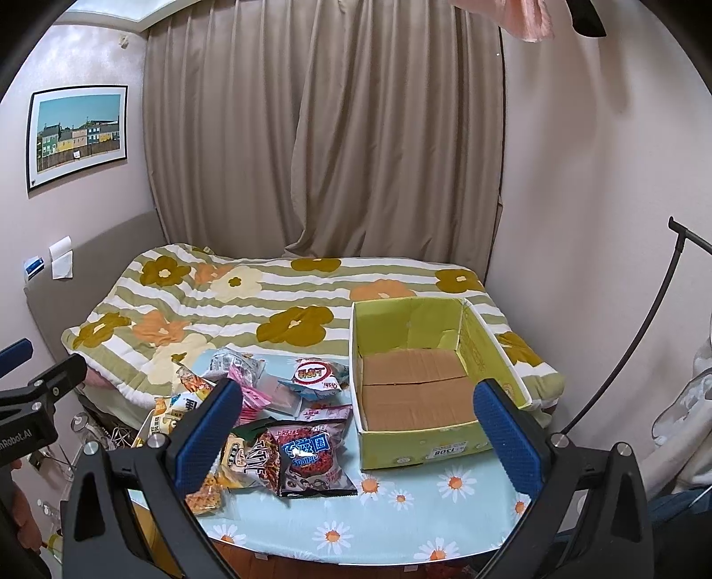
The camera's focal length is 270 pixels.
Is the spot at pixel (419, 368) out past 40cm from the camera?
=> yes
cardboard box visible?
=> yes
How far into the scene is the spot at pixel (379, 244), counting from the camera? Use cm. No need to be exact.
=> 160cm
